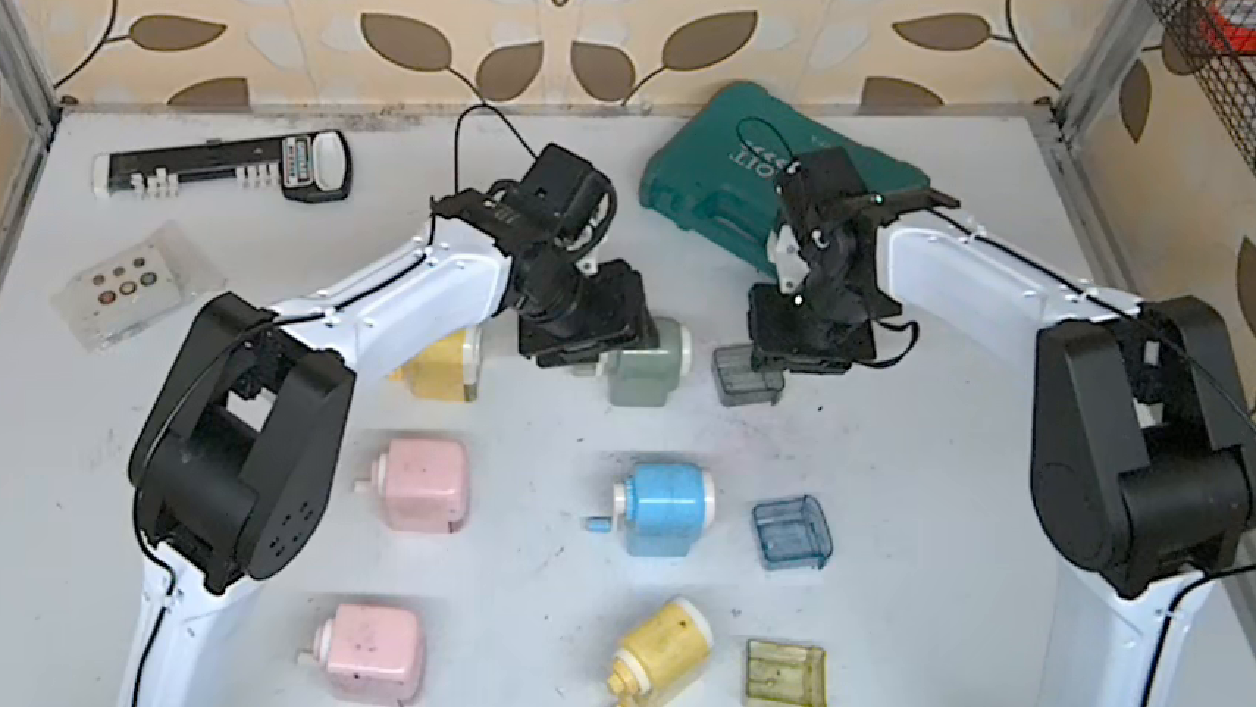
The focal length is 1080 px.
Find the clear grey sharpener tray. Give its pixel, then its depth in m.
(738, 385), 1.000 m
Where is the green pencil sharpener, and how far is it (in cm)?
(641, 378), 95.6 cm
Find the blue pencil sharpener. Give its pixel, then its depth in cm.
(658, 507), 85.0 cm
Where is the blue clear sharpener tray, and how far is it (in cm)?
(793, 534), 92.0 cm
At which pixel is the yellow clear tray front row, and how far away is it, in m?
(779, 678), 0.845 m
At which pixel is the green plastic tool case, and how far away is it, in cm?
(742, 160), 111.3 cm
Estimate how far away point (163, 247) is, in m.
1.08
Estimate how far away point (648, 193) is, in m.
1.11
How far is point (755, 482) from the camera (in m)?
0.96
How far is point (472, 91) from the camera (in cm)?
124.7
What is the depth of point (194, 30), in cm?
118.0
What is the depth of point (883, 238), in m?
0.72
